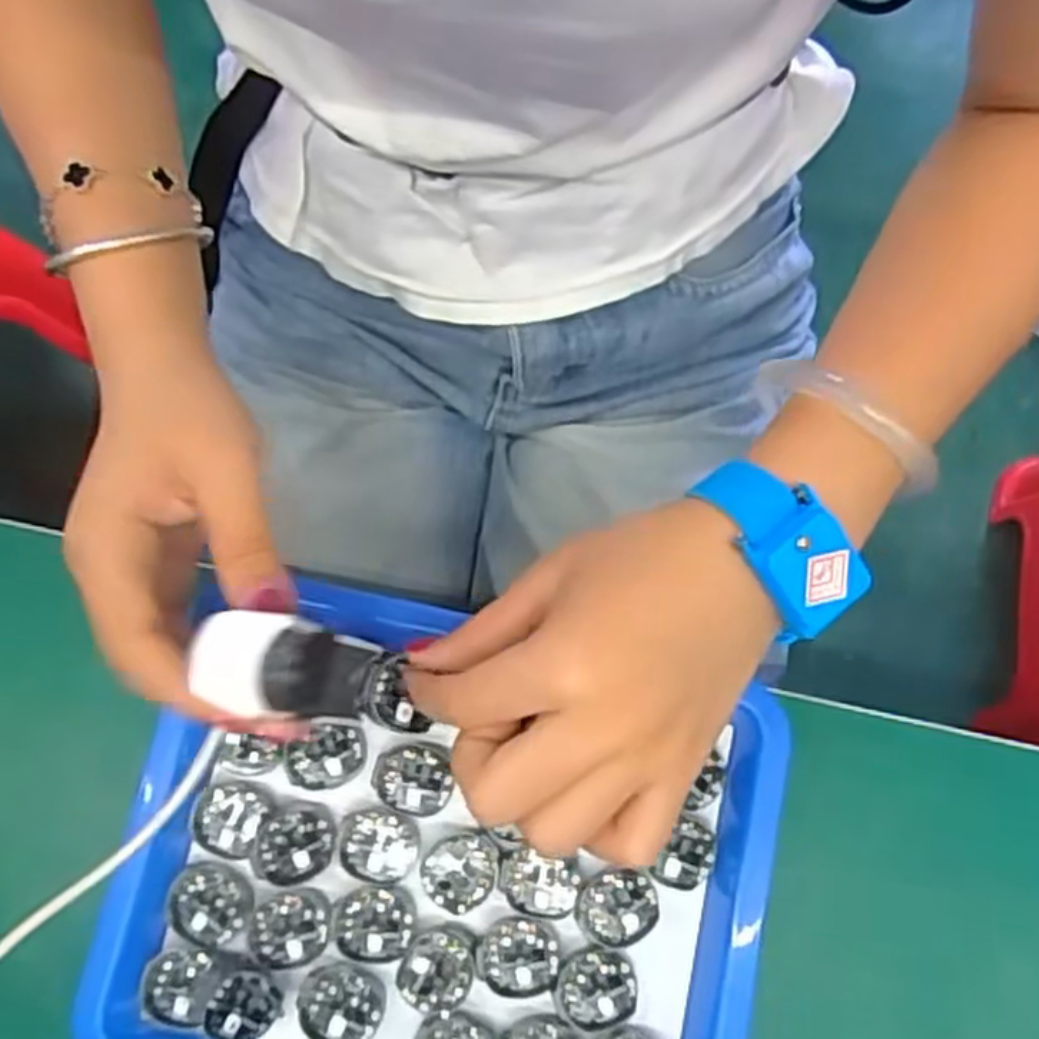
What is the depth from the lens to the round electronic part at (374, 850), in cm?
34.6
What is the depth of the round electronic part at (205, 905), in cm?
34.2
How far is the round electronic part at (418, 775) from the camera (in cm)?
35.2
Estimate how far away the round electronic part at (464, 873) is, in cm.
34.4
